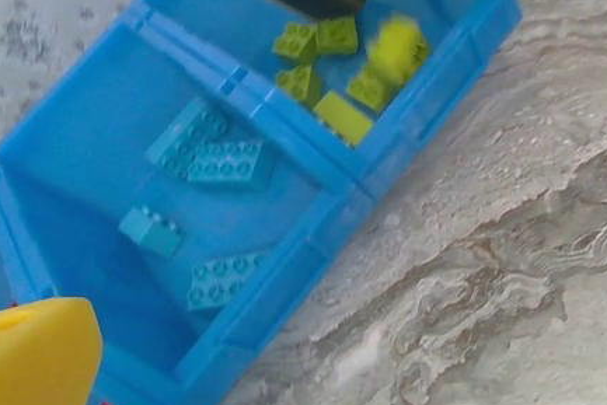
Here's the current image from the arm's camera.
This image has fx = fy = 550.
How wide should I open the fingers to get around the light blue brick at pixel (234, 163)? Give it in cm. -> ~3.4 centimetres
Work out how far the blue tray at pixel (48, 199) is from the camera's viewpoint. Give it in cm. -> ~38.9 centimetres
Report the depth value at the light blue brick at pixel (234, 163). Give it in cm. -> ~40.4 centimetres
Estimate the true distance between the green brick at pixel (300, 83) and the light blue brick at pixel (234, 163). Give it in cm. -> ~7.7 centimetres
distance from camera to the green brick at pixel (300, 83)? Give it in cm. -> ~41.9 centimetres
